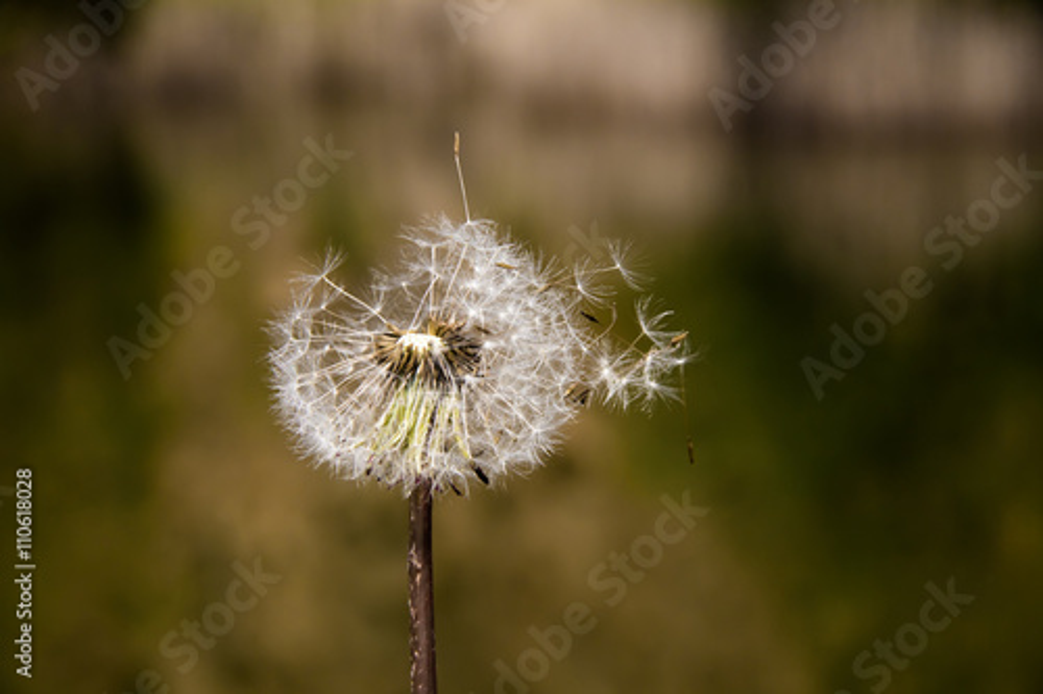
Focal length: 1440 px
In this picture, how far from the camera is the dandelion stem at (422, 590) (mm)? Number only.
197
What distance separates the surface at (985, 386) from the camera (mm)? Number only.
235
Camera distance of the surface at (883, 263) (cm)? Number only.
23.7
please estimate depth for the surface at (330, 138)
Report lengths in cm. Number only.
23.7
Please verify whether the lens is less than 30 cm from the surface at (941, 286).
Yes
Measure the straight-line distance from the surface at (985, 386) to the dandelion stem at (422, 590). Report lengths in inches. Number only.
4.0
